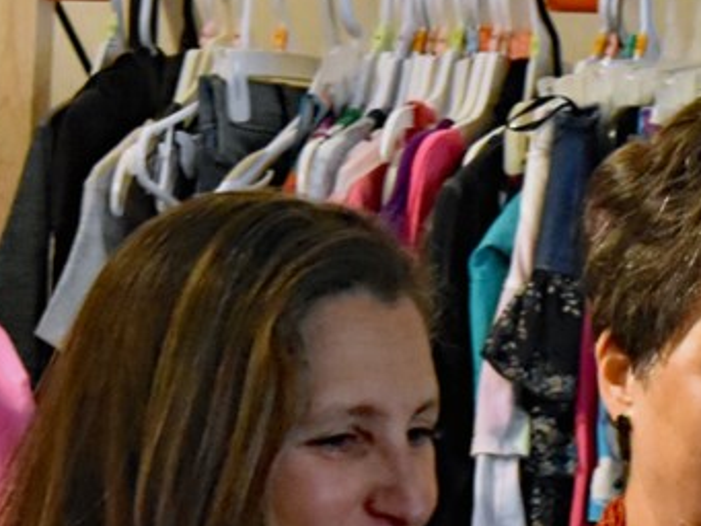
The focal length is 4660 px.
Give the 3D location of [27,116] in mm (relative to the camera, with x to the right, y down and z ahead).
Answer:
(-436, -199, 6311)

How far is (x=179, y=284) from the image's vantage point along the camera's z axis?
2.66 metres

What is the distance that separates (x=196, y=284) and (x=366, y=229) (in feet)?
0.73

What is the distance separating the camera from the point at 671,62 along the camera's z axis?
17.8 feet

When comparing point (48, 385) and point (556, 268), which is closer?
point (48, 385)

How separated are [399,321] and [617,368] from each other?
71 centimetres

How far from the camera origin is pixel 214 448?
259 centimetres

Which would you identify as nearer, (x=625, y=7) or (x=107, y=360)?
(x=107, y=360)

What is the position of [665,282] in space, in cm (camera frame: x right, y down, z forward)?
(23, 1, 344)

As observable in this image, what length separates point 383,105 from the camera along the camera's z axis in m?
5.76

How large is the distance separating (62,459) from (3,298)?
10.5 ft

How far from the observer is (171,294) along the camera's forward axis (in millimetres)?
2651

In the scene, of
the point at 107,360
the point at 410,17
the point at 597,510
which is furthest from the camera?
the point at 410,17

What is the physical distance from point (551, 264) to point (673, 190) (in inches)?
61.8

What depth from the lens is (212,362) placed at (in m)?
2.61

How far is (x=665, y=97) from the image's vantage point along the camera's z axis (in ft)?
17.2

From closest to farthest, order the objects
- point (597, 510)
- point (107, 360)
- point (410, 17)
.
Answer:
point (107, 360) < point (597, 510) < point (410, 17)

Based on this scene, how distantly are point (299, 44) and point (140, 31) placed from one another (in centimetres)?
120

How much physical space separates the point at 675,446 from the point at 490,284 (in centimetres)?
180

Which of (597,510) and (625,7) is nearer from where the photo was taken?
(597,510)

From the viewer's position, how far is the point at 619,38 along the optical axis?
568cm

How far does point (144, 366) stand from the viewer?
8.58ft

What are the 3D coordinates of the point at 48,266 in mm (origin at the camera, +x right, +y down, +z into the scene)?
(-379, 4, 5857)
